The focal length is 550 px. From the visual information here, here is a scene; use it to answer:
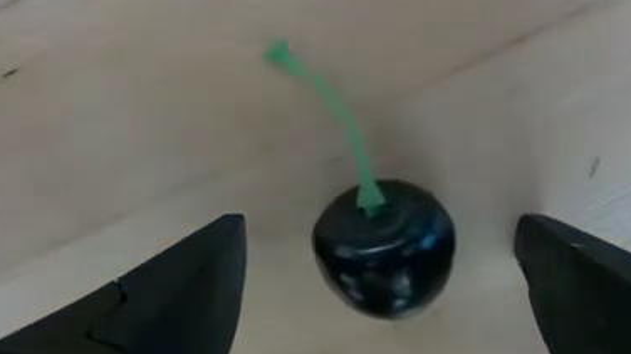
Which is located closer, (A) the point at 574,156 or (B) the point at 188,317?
(B) the point at 188,317

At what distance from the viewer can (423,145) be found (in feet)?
0.347

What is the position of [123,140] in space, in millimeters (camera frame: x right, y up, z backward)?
(-39, 8, -110)

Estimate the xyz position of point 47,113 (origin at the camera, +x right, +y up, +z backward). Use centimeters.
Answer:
(-5.4, 1.3, -10.9)

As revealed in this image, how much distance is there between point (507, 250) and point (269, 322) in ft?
0.186

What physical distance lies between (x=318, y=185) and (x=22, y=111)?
6.1 cm

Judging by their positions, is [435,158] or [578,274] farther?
[435,158]

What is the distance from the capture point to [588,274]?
78 mm

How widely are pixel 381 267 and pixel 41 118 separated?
0.074 metres

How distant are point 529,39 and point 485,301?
0.193 ft

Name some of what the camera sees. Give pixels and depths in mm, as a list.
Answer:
- dark cherry (385,247): 102 mm

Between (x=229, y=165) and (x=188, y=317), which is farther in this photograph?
(x=229, y=165)

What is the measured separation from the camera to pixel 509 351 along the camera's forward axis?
12.9 centimetres

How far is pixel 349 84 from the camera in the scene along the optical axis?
0.101 metres

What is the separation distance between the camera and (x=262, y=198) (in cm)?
11.4

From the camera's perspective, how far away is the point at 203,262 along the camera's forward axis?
8.7 centimetres

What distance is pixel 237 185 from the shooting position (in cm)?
11.3

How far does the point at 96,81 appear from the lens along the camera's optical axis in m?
0.105
